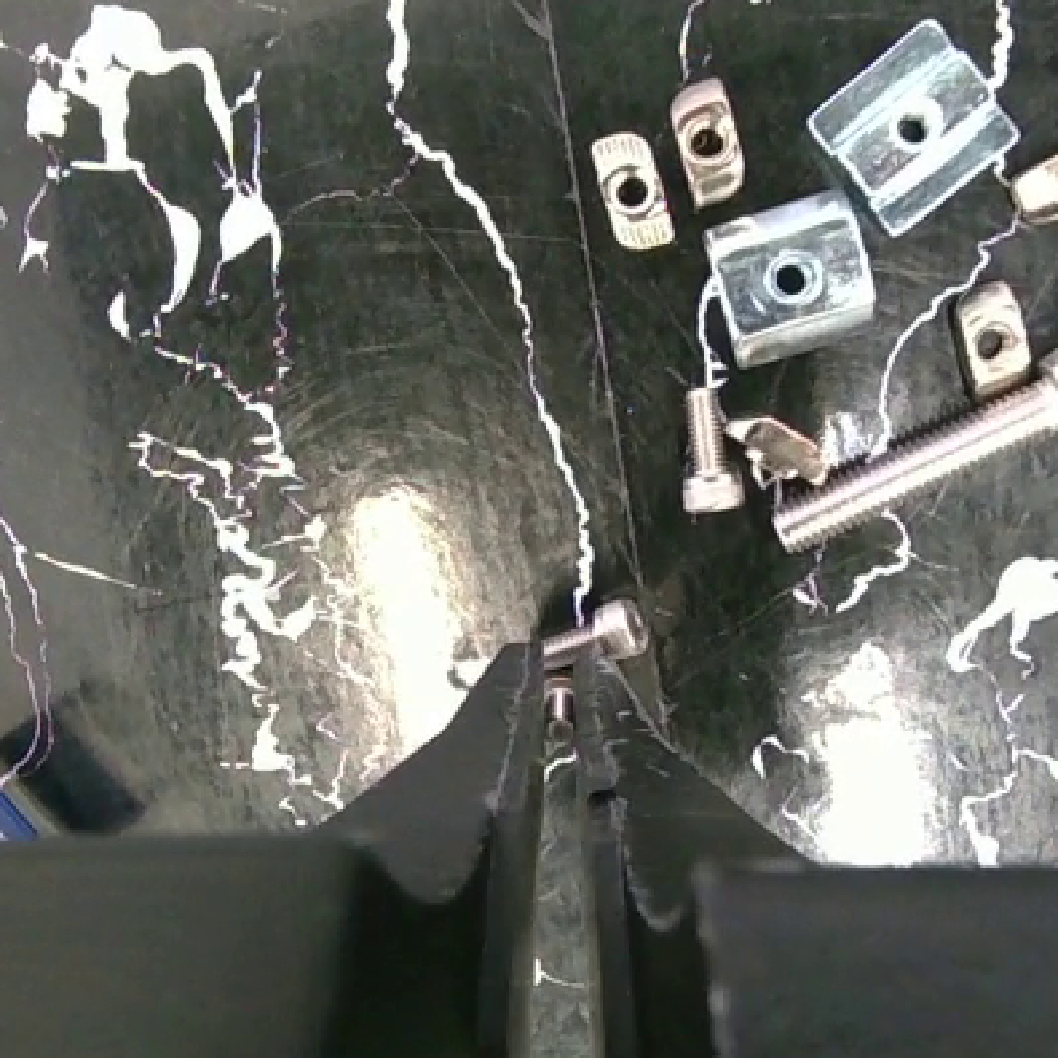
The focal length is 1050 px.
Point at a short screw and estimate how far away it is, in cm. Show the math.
Location: (713, 488)
Edges: (713, 389), (713, 510)
Apparent span = 510 - 389 = 121 px
True span: about 1.7 cm
Depth = focal length * true span / apparent span = 1050 * 1.7 / 121 = 14.8 cm
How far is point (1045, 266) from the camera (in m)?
0.139
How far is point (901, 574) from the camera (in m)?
0.150
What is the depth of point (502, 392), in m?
0.152
